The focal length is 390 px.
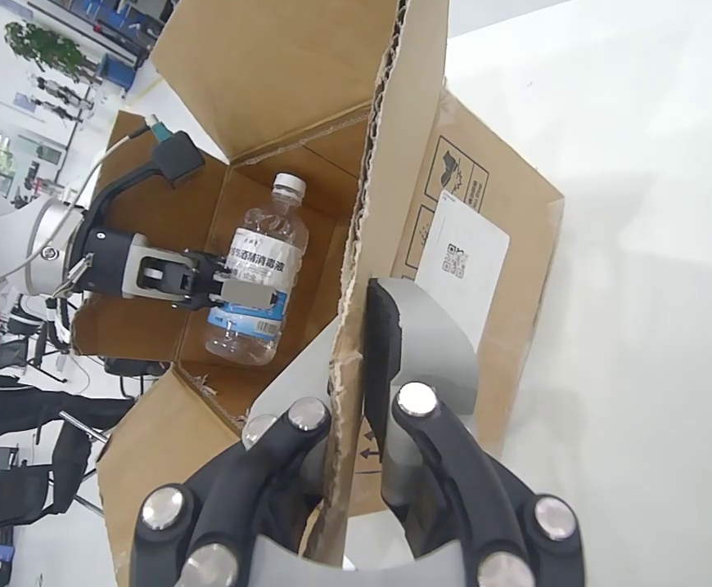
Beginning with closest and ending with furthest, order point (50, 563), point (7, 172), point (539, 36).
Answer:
1. point (539, 36)
2. point (50, 563)
3. point (7, 172)

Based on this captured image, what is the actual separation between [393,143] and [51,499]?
8.399 ft

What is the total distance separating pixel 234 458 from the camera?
78 millimetres

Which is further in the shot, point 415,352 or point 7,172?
point 7,172

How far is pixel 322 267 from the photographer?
466mm

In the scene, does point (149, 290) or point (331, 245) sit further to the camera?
point (331, 245)

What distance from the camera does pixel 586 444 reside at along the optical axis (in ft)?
0.865

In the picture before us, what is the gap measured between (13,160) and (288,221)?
708.0cm

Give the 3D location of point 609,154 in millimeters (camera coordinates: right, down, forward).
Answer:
(204, -113, 307)

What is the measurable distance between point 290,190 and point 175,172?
96 mm

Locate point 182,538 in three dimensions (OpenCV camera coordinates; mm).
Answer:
(-29, 41, 64)

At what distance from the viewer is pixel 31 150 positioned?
5.484 m

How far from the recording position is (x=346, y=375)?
0.104 metres

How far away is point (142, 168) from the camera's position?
330mm

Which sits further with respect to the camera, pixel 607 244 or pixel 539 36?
pixel 539 36

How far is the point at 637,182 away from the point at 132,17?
5.576 metres

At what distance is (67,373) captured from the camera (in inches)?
155.70

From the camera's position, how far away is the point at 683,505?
0.705 ft

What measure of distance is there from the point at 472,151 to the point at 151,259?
0.260 m

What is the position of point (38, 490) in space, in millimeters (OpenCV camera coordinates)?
(-1513, 937, 1795)

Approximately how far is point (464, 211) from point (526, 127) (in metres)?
0.239

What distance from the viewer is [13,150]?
537.1 cm

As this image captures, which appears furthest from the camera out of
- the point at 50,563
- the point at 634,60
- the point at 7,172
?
the point at 7,172
